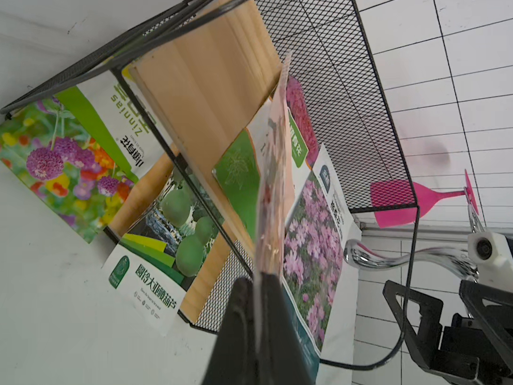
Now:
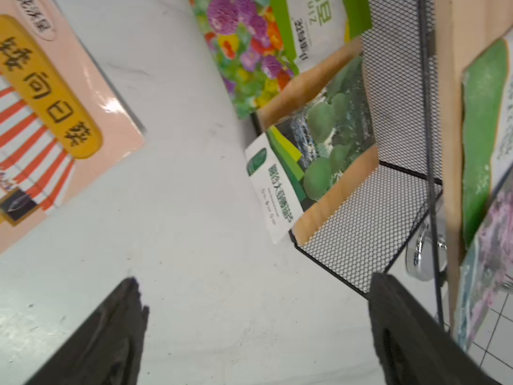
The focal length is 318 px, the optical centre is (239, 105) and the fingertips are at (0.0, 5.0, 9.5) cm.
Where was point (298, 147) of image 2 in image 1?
[160, 238]
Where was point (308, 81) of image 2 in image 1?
[153, 178]
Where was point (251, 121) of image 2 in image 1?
[106, 236]
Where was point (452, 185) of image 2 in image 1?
[244, 243]
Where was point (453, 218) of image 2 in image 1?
[254, 265]
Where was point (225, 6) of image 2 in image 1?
[45, 156]
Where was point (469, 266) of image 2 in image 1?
[281, 292]
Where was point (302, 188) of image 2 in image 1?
[176, 271]
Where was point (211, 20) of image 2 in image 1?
[34, 172]
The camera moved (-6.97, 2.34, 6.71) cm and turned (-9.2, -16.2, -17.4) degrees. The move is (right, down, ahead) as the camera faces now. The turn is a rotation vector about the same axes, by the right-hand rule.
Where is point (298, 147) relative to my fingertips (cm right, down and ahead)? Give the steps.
In image 1: (160, 238)
Lens distortion: small
With the camera's turn undone = (160, 238) rotated by (9.2, 16.2, 17.4) degrees = (226, 164)
Parallax in x = 226 - 298 = -72 px
Pixels from centre = 226 - 239 = -13 px
Depth = (focal length × move right - pixels from centre × move ahead) / parallax = (318 × (-6.97) - (-13) × 6.71) / (-72) = (-2216.46 - (-87.23)) / (-72) = -2129.23 / (-72) = 29.6 cm
Right of the camera ≈ 5.5 cm
Down from the camera ≈ 3.6 cm
Offset = (right, down, depth) - fingertips = (5.5, 3.6, 29.6) - (0.0, 5.0, 9.5) = (5.5, -1.4, 20.1) cm
Between the fingers? no
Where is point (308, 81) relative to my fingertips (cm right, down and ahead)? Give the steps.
In image 1: (153, 178)
Lens distortion: small
With the camera's turn undone = (153, 178) rotated by (9.2, 16.2, 17.4) degrees = (235, 110)
Parallax in x = 235 - 308 = -73 px
Pixels from centre = 235 - 239 = -4 px
Depth = (focal length × move right - pixels from centre × move ahead) / parallax = (318 × (-6.97) - (-4) × 6.71) / (-73) = (-2216.46 - (-26.84)) / (-73) = -2189.62 / (-73) = 30.0 cm
Right of the camera = (x - centre x) × depth / focal length = (308 - 239) × 30.0 / 318 = 6.5 cm
Down from the camera = (y - centre y) × depth / focal length = (81 - 105) × 30.0 / 318 = -2.3 cm
Offset = (right, down, depth) - fingertips = (6.5, -2.3, 30.0) - (0.0, 5.0, 9.5) = (6.5, -7.3, 20.5) cm
Between the fingers? no
